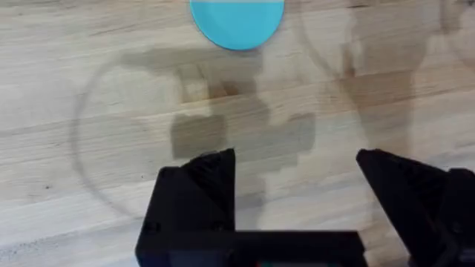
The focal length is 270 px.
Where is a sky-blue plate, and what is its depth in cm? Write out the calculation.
Location: (237, 21)
Edges: (196, 25), (278, 25)
Size in pixels = 278 - 196 = 82 px
True size ≈ 10.1 cm
Distance from the camera = focal length * true size / size in pixels = 270 * 10.1 / 82 = 33.3 cm
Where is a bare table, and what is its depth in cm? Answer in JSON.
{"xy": [88, 88], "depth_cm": 31.7}
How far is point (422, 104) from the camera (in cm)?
40.0
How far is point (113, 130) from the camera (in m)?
0.330
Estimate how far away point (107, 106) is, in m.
0.324
